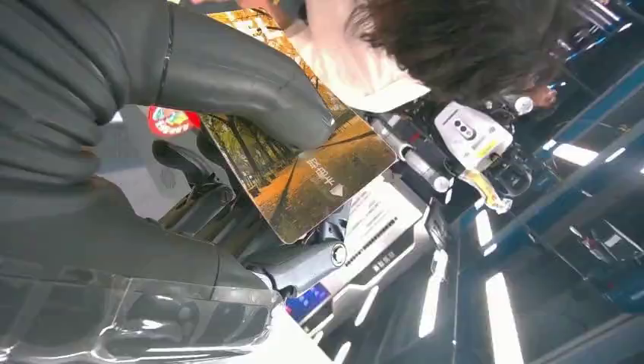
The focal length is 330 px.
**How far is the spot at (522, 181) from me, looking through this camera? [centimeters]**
I'd estimate 182 cm.

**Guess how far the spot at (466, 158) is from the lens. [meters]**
The camera is 1.75 m from the spot at (466, 158).

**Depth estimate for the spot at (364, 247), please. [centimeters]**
615 cm, roughly.

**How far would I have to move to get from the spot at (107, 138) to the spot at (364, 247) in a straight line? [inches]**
Best guess: 201 in.

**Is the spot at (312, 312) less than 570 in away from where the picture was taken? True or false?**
True

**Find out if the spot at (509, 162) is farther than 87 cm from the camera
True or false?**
True

